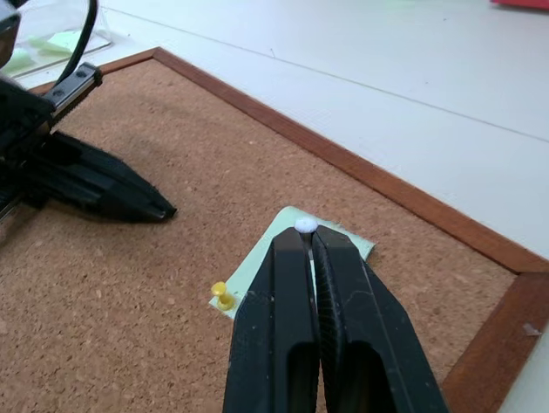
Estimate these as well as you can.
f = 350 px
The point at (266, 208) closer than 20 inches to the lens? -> yep
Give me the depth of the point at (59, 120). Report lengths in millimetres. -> 183 millimetres
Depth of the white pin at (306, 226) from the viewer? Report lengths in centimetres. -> 9.6 centimetres
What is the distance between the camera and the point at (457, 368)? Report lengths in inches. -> 5.1 inches
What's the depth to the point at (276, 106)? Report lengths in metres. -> 0.289 metres
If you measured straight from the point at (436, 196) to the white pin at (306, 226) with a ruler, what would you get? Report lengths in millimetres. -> 145 millimetres
